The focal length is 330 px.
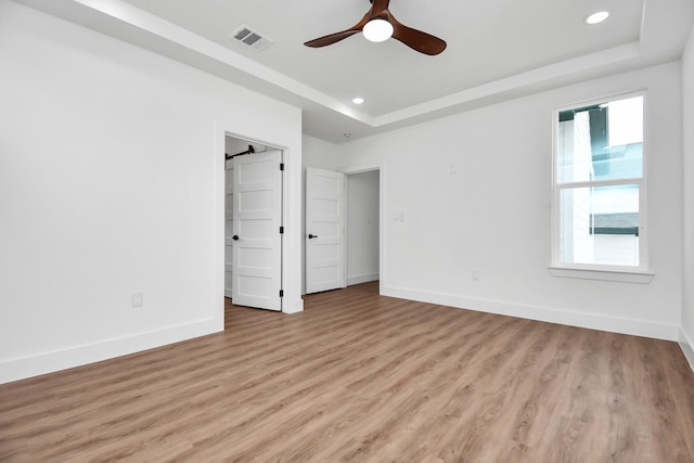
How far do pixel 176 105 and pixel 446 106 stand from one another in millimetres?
3295

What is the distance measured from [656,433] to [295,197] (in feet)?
12.7

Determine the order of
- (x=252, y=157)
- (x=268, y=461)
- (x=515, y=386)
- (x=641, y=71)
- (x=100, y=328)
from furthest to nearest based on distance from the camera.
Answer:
(x=252, y=157)
(x=641, y=71)
(x=100, y=328)
(x=515, y=386)
(x=268, y=461)

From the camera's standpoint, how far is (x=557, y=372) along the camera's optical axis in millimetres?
2516

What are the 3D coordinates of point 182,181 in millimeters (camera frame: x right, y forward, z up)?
(-1650, 3273, 501)

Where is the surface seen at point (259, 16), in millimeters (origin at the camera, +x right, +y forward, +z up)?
(-753, 2812, 1853)

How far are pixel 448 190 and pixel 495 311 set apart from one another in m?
1.78

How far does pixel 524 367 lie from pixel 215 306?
298 centimetres

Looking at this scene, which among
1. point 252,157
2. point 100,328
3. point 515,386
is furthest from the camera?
point 252,157

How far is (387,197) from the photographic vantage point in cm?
545

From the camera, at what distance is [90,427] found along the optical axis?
180 cm

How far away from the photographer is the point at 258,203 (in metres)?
4.50

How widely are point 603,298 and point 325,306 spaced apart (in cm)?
331

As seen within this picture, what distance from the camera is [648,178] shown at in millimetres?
3279

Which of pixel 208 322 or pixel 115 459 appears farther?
pixel 208 322

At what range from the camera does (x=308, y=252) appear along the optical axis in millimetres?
5504

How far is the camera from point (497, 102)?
4.25 meters

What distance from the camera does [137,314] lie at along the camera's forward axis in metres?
2.95

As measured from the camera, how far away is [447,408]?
2.01 metres

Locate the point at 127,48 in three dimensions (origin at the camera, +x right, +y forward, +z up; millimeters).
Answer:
(-1964, 2914, 1639)

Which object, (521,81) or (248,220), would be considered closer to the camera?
(521,81)

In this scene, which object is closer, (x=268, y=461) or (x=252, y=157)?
(x=268, y=461)

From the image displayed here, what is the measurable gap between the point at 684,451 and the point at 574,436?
473mm
